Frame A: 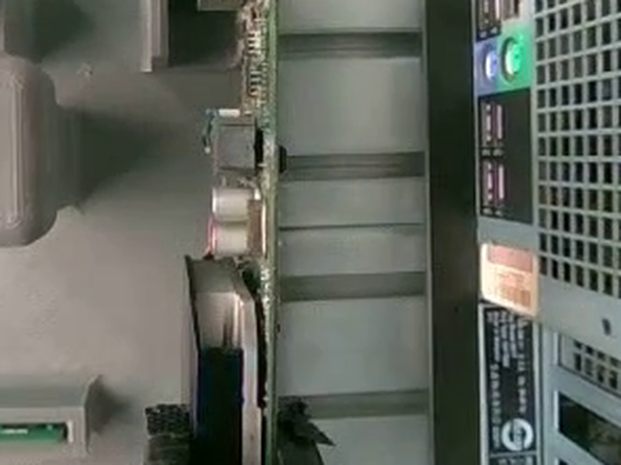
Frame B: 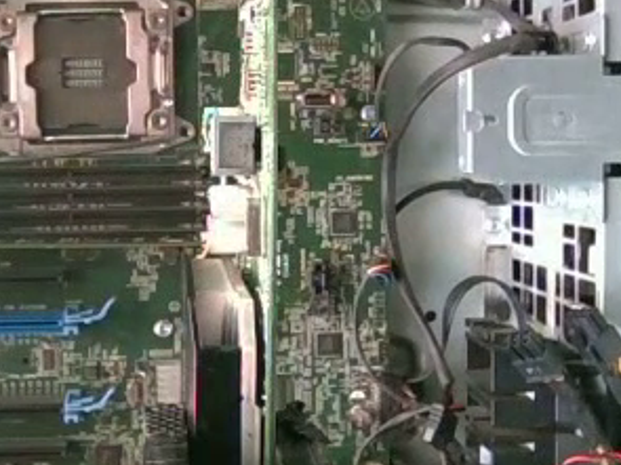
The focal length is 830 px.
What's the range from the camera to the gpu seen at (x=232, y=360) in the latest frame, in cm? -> about 13.0 centimeters
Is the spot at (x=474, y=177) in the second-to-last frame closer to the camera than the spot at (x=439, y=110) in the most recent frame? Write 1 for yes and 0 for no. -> 1
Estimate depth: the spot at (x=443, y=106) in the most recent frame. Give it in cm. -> about 41.2 centimeters
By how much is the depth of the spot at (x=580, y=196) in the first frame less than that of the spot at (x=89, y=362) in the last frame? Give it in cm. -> 17.4 centimeters
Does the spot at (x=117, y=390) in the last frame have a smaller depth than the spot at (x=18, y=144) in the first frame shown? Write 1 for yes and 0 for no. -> 0
